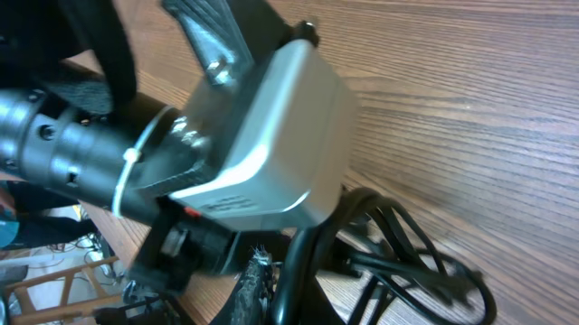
Operator: Range to the surface at [38, 36]?
Robot: around 3.7 inches
Operator: Range to the surface at [373, 162]?
Robot: around 14.4 inches
Operator: Range to the surface at [526, 191]?
Robot: around 10.9 inches
Operator: Range to the surface at [106, 280]?
Robot: around 91.7 inches
Operator: Range to the surface at [258, 282]?
Robot: around 2.9 inches
Operator: Range to the surface at [91, 171]?
Robot: around 4.4 inches
Operator: camera to the surface at [538, 228] distance pls
Robot: around 10.6 inches
Operator: Estimate the real-world distance between the surface at [106, 280] and the surface at [526, 191].
Robot: around 110.4 inches
